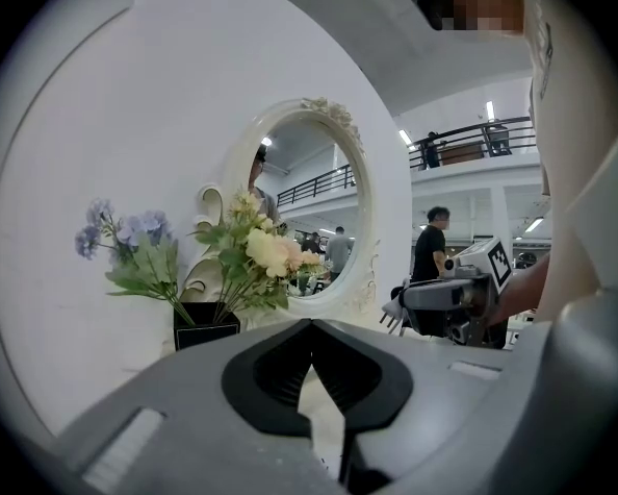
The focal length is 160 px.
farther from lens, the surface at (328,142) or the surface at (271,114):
the surface at (328,142)
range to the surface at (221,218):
26.9 cm
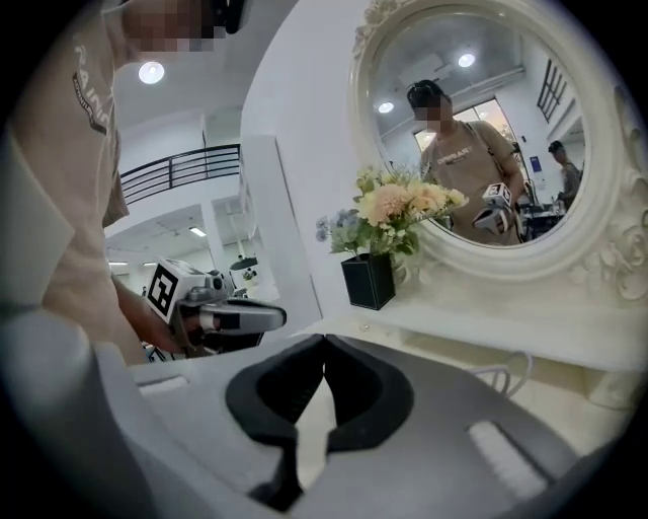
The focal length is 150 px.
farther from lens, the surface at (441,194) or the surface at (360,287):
the surface at (360,287)
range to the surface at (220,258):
255.0 cm
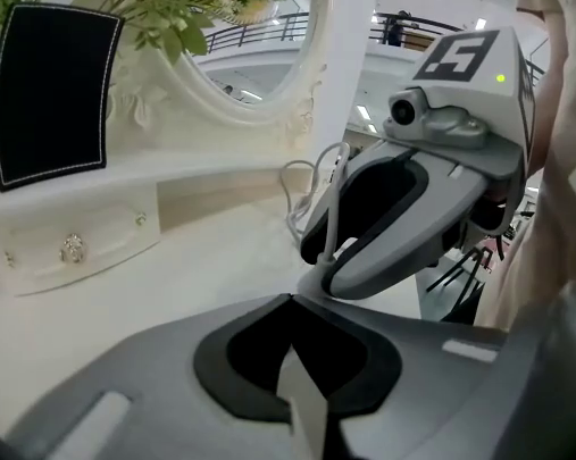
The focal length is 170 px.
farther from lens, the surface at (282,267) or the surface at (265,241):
the surface at (265,241)
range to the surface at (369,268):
7.7 cm
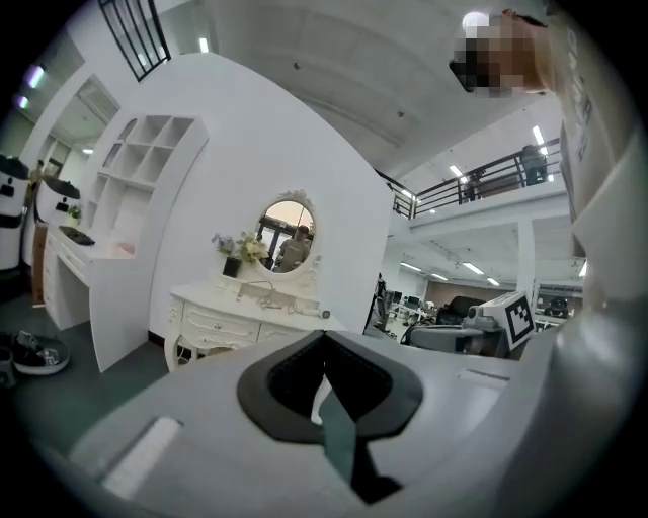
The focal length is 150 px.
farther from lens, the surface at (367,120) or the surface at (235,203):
the surface at (367,120)
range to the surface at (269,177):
113.0 cm
